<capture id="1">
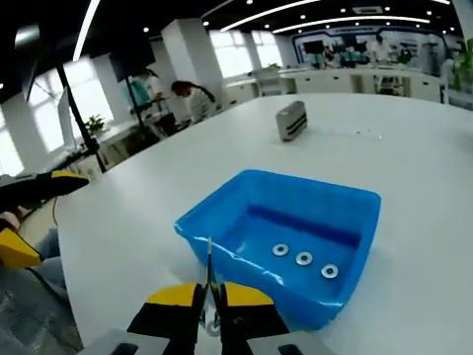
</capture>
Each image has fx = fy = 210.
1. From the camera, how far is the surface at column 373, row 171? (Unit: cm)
As far as I can tell, the surface at column 373, row 171 is 27.9cm from the camera.
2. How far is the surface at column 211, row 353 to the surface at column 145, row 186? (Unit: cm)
As the crow flies, the surface at column 211, row 353 to the surface at column 145, row 186 is 38.2cm.
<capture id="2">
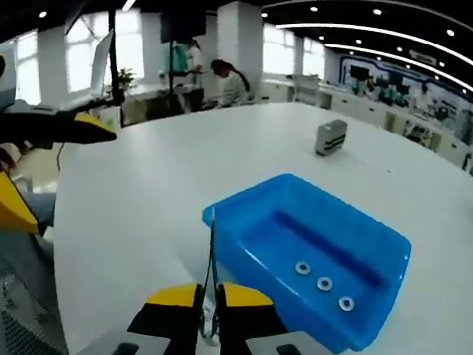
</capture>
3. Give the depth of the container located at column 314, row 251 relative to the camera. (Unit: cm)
Along the camera's viewing axis, the container located at column 314, row 251 is 19.8cm out.
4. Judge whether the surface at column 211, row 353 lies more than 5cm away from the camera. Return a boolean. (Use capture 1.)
True
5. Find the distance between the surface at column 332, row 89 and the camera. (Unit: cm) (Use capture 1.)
The z-distance from the camera to the surface at column 332, row 89 is 220.1cm.
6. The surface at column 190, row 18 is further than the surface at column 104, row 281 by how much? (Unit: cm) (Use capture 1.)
From the viewpoint, the surface at column 190, row 18 is farther than the surface at column 104, row 281 by approximately 305.1cm.
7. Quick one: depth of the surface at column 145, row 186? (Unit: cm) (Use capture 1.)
From the lens, the surface at column 145, row 186 is about 42.9cm away.
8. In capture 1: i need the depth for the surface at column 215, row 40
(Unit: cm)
The surface at column 215, row 40 lies at roughly 455.2cm from the camera.
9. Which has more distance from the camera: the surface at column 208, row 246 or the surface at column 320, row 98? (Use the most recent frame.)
Between the surface at column 208, row 246 and the surface at column 320, row 98, the one that lies farther from the camera is the surface at column 320, row 98.
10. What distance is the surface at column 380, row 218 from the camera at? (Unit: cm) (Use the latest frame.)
The distance between the lens and the surface at column 380, row 218 is 24.9cm.
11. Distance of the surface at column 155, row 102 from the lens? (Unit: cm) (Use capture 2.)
The surface at column 155, row 102 has a depth from the camera of 249.0cm.
